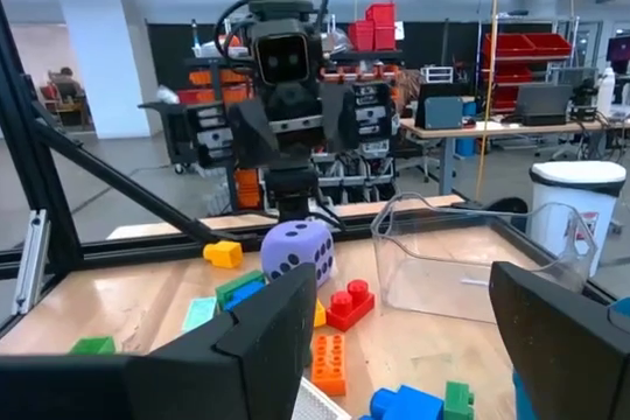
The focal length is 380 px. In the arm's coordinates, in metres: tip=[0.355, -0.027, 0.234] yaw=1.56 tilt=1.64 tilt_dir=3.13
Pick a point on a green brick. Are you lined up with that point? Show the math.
Green brick: pixel (459, 396)
Where the gripper would land if it went straight down: below the image
Gap right in the image ≈ 0.057 m
Gap up in the image ≈ 0.158 m
Image right, in the arm's axes = (cos(yaw), sin(yaw)) = (cos(1.56), sin(1.56)) = (0.011, 1.000)
Image up, in the arm's axes = (-sin(yaw), cos(yaw)) = (-1.000, 0.011)
Move = gap right × image right + gap up × image up = 0.057 × (0.011, 1.000) + 0.158 × (-1.000, 0.011) = (-0.157, 0.059) m
Goal = tip + move = (0.355, -0.027) + (-0.157, 0.059) = (0.198, 0.032) m
Length of the move = √((-0.157)² + 0.059²) = 0.168 m
Lined up (within 0.02 m)? 0.168 ≥ 0.02, so no
